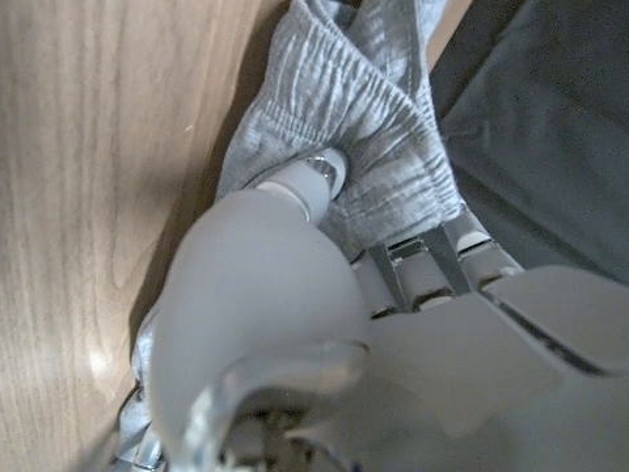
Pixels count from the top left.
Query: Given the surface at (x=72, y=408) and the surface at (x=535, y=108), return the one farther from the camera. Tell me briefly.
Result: It would be the surface at (x=535, y=108).
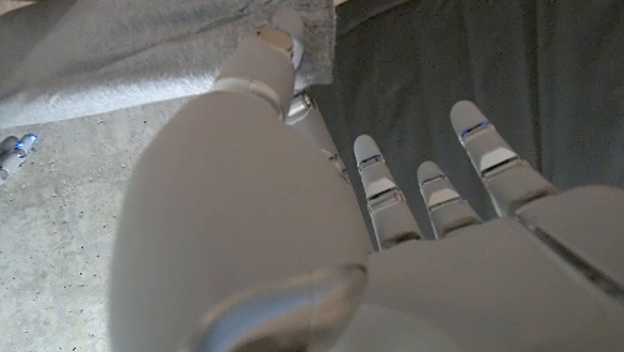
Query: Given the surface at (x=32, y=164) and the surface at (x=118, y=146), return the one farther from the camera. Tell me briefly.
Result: It would be the surface at (x=118, y=146).
